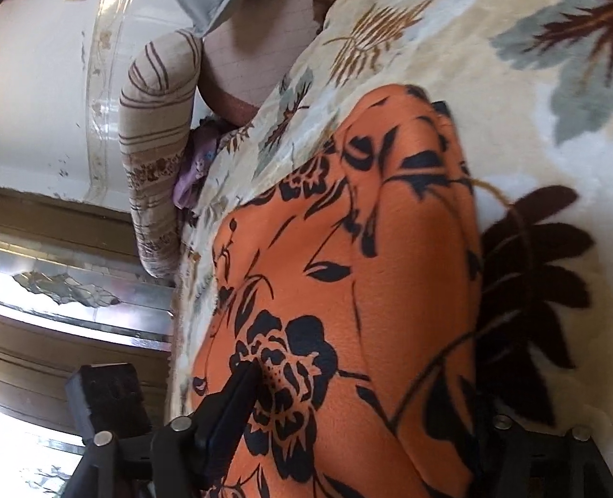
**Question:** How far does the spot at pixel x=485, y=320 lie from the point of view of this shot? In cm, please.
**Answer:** about 9.0 centimeters

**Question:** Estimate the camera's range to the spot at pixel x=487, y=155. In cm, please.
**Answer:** about 10.5 centimeters

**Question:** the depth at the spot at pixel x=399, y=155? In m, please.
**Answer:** about 0.092 meters

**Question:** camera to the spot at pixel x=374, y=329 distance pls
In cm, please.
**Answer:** about 7.7 centimeters

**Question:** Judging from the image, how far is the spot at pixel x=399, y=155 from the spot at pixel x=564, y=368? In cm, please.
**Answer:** about 8.9 centimeters

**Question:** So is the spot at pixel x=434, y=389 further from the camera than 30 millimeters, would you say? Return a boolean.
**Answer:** true

